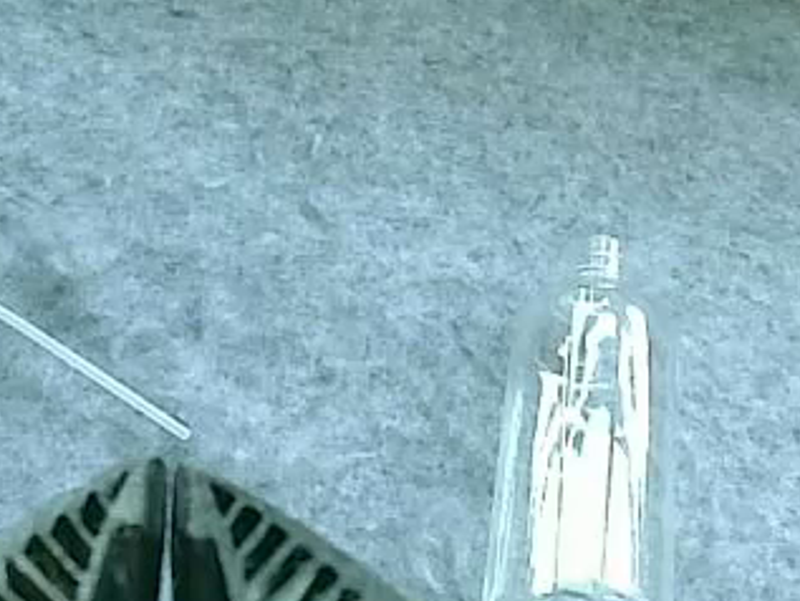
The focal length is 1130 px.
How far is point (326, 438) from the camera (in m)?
0.29
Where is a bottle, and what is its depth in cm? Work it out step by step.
Location: (581, 539)
Opposite edges: (500, 448), (667, 448)
Span in the image = 667 - 500 = 167 px
True span ~ 4.6 cm
Distance from the camera = focal length * true span / span in the image = 1130 * 4.6 / 167 = 31.1 cm
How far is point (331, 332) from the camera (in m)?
0.31
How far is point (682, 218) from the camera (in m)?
0.36
